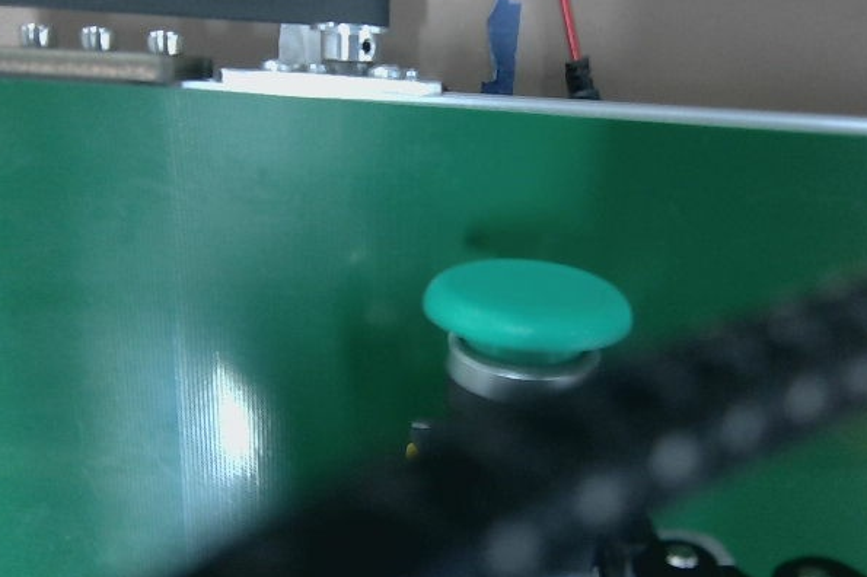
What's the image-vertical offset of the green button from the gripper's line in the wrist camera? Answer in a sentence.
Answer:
In the wrist camera image, the vertical offset of the green button from the gripper's pointing line is 2.0 in up.
